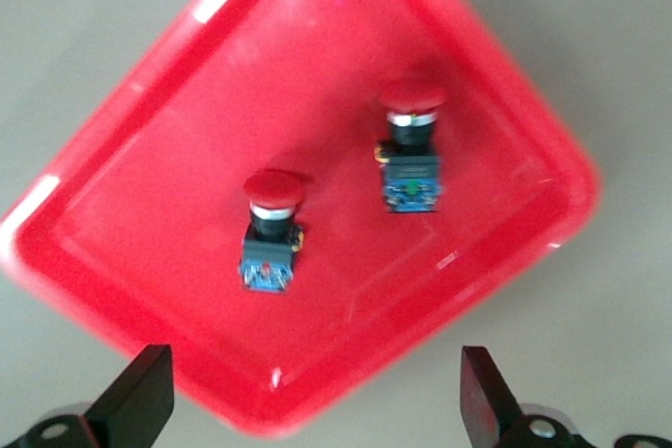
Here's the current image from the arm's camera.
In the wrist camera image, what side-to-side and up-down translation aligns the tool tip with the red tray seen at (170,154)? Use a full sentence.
Pointing the fingers straight at the red tray calls for a shift of 107 millimeters left and 60 millimeters up.

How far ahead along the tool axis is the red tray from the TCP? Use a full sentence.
Projected onto the approach axis, the distance from the fingertips to the red tray comes to 160 millimeters.

